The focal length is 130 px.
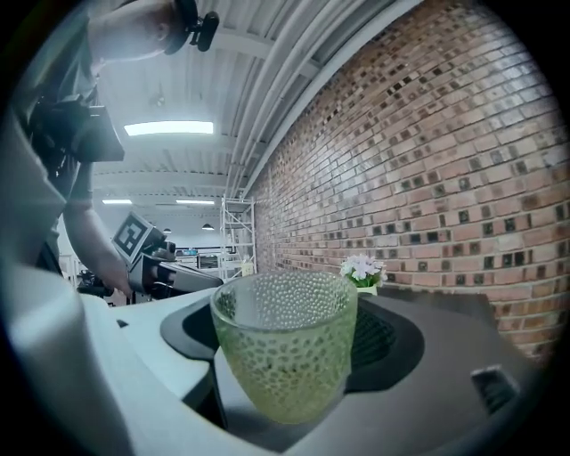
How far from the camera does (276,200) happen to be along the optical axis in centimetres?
173.0

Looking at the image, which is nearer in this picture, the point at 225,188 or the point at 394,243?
the point at 394,243

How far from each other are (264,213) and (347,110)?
171.0cm

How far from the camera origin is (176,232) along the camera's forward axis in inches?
160.57

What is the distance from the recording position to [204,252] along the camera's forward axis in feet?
14.835

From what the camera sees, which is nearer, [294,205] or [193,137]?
[294,205]

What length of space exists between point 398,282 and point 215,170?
398.0 centimetres

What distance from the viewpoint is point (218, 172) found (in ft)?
10.754

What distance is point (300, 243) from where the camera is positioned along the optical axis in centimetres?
124.5

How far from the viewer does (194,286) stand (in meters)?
0.161

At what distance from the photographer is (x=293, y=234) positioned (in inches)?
53.57

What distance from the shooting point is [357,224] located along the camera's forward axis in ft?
2.376

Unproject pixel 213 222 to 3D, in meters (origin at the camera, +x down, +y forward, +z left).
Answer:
(-0.118, 4.726, 2.726)

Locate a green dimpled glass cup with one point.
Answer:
[285, 352]

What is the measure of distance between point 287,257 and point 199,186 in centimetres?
326.9

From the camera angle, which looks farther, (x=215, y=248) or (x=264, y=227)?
(x=215, y=248)

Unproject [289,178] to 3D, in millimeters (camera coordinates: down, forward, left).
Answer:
(-513, 1420, -51)

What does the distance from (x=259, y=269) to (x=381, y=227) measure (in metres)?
2.226
